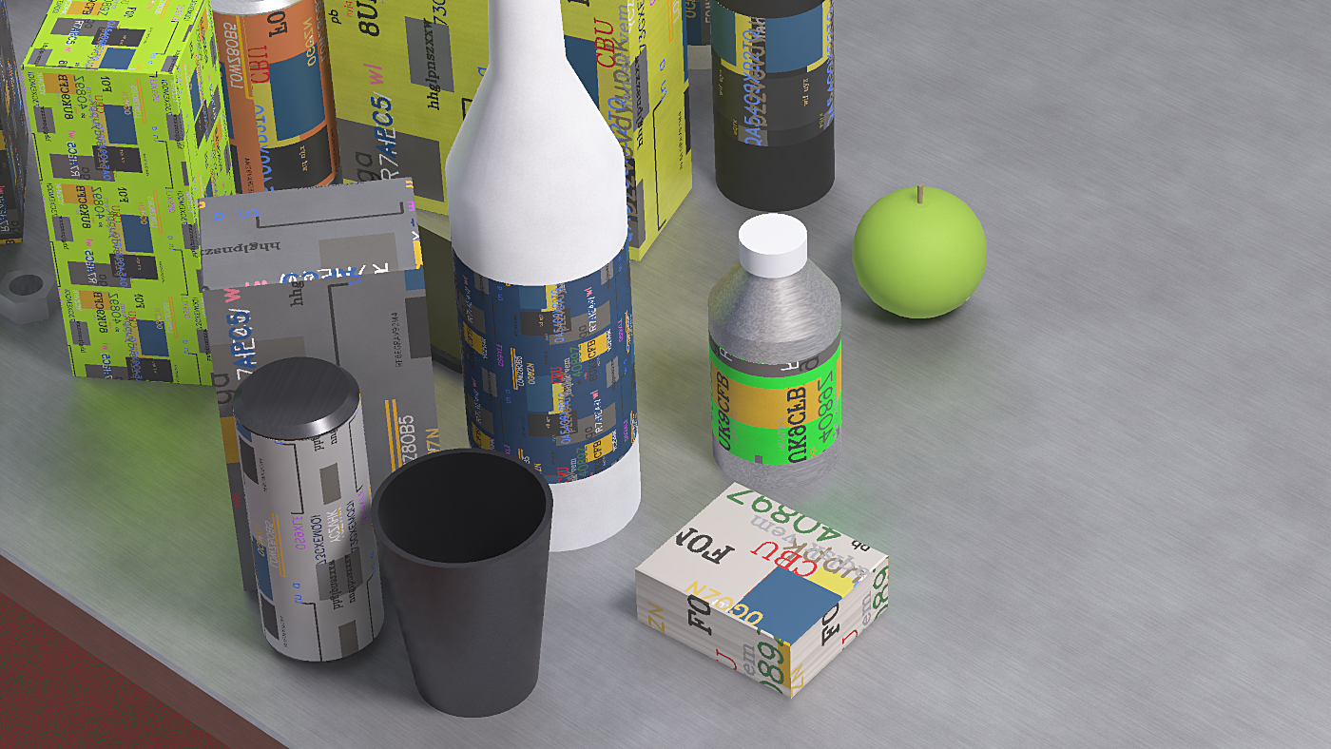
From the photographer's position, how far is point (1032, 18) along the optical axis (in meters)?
2.015

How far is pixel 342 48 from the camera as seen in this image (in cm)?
185.7

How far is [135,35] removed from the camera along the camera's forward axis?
170.9 cm

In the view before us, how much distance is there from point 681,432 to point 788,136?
183 millimetres

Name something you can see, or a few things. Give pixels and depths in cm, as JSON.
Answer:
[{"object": "can", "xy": [309, 508], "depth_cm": 158.7}, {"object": "box", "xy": [129, 179], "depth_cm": 172.6}]

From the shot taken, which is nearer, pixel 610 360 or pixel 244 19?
pixel 610 360

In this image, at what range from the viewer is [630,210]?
184.3cm

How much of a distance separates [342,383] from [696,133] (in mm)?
411

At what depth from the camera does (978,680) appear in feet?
5.333

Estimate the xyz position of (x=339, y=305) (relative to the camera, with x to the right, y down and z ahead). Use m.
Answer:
(-0.136, -0.029, 1.592)

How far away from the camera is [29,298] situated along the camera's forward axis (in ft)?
6.014

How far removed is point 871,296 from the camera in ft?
5.923

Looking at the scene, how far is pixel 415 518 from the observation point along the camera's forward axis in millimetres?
1612

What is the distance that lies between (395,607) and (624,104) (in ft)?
1.053

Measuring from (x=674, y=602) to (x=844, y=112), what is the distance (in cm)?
40.4

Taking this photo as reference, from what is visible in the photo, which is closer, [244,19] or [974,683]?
[974,683]

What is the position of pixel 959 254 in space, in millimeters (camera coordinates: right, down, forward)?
(138, -56, 1785)

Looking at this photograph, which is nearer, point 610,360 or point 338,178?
point 610,360
